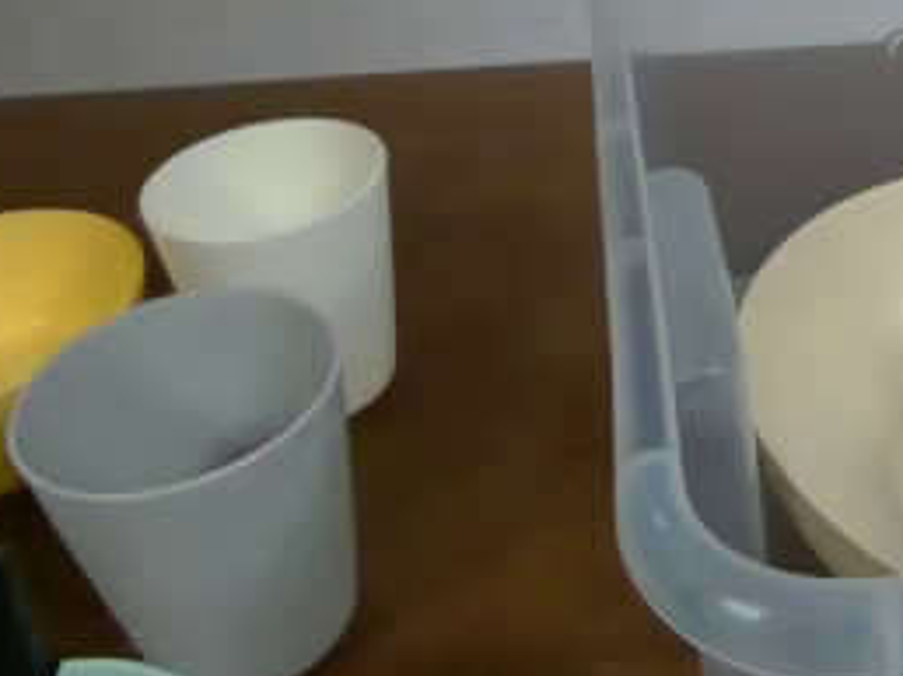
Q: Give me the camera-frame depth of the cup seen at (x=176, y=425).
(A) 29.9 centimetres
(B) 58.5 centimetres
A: (A) 29.9 centimetres
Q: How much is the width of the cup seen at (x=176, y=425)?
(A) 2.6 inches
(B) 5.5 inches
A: (A) 2.6 inches
